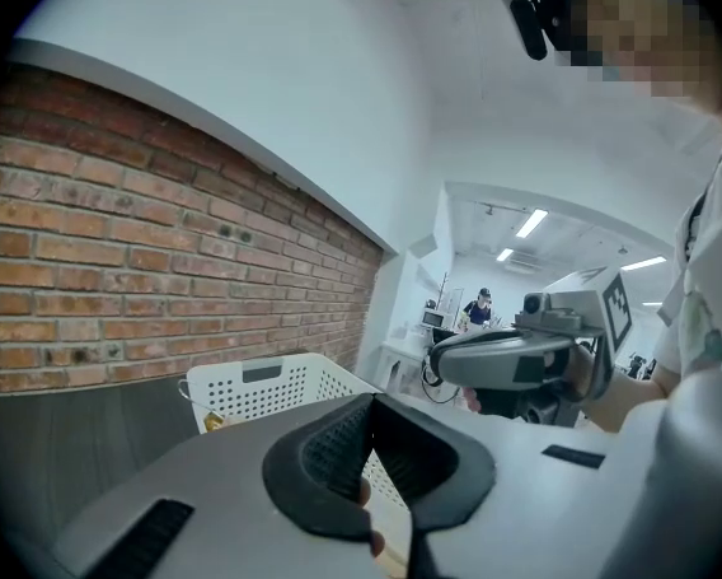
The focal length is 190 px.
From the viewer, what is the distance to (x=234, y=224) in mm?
532

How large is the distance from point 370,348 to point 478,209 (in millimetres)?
3472

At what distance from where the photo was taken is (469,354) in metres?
0.10

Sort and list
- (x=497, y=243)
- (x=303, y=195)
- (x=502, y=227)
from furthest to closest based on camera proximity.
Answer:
(x=497, y=243) → (x=502, y=227) → (x=303, y=195)

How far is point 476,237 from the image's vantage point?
4.56 meters

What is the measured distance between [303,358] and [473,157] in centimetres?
190.1

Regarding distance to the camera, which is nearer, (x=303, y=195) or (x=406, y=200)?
(x=303, y=195)

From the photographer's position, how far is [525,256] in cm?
437.9

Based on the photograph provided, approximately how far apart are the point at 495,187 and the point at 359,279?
4.391 feet

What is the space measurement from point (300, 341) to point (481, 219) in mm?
4294

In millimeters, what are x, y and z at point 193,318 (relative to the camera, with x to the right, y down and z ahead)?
(-499, 81, 471)

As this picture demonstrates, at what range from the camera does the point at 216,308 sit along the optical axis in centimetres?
53.3

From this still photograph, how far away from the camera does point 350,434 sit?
79 mm

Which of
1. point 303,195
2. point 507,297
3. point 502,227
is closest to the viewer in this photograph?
point 303,195

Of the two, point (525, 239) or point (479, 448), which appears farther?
point (525, 239)

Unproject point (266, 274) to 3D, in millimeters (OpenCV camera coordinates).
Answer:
(-351, -59, 677)

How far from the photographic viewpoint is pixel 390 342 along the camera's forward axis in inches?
56.30

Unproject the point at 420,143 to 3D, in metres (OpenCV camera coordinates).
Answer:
(0.472, -1.219, 1.341)

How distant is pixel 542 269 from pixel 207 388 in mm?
7215

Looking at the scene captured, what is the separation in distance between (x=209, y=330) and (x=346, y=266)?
0.77 m

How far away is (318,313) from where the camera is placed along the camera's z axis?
0.99m

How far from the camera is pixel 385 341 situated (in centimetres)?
144.7

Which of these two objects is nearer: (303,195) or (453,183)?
(303,195)
